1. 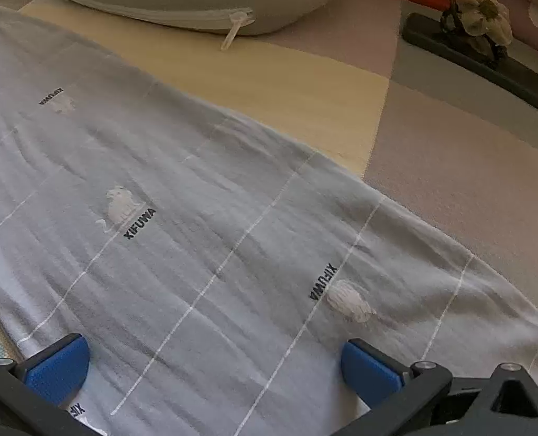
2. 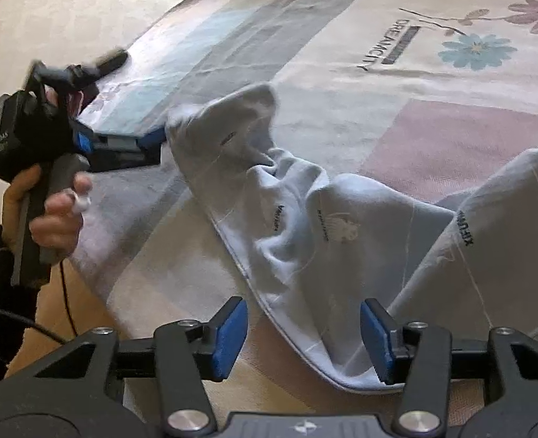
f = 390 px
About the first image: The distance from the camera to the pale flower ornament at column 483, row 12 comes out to 27.9 centimeters.
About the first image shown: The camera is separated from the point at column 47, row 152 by 18.4 centimeters.
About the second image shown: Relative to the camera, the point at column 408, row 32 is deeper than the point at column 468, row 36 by 4.9 centimeters.
